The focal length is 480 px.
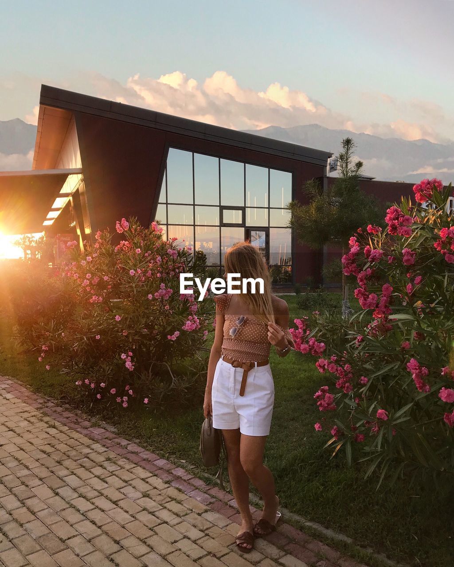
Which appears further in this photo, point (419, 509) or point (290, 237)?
point (290, 237)

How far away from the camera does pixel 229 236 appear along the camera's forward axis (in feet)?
73.7

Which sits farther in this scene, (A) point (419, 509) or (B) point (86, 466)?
(B) point (86, 466)

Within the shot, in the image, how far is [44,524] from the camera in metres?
3.41

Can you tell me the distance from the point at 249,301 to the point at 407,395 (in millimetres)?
1193

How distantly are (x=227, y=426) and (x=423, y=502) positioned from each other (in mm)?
1683

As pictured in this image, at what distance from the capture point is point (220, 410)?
2916 millimetres

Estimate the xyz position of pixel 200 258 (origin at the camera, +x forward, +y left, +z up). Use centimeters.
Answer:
(662, 36, 35)

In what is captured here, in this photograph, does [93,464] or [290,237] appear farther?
[290,237]

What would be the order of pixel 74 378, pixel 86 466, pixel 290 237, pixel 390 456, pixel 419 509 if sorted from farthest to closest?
pixel 290 237
pixel 74 378
pixel 86 466
pixel 419 509
pixel 390 456

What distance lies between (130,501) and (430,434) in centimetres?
226

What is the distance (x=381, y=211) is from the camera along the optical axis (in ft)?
44.1

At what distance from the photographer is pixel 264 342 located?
2943 millimetres

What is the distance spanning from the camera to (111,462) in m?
4.42

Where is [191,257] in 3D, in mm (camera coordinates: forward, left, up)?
(6547, 481, 360)

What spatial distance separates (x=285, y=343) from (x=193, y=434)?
259cm

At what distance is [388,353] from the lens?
2867 mm

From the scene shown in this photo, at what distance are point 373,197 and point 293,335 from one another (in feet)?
39.0

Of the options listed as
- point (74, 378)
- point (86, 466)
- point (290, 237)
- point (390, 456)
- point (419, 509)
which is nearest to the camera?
point (390, 456)

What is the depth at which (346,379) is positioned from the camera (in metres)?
3.32

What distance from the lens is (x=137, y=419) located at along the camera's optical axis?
5.51 meters

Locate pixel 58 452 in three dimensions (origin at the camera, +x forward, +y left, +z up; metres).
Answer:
(4.69, 1.65, -1.66)

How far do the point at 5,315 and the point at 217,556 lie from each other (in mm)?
9177
